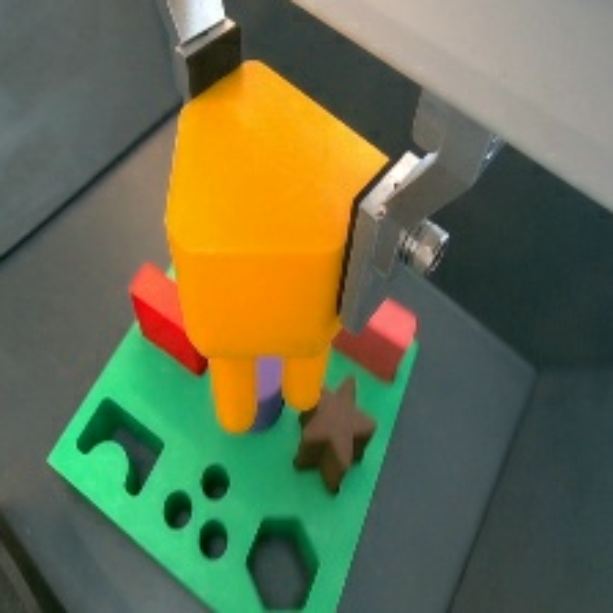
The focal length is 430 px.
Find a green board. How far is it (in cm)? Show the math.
Position in the image: (201, 499)
Edge pixels: (74, 417), (366, 508)
Size in pixels = √((366 − 74)² + (508 − 417)²) = 306 px
Physical size ≈ 23.8 cm
Depth = focal length × physical size ÷ size in pixels = 430 × 23.8 ÷ 306 = 33.4 cm
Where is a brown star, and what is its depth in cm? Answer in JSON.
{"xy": [335, 436], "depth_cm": 29.6}
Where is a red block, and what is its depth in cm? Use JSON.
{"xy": [154, 296], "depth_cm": 33.4}
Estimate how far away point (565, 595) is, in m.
0.297
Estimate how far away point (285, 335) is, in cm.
13.5
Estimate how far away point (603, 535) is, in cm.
30.5
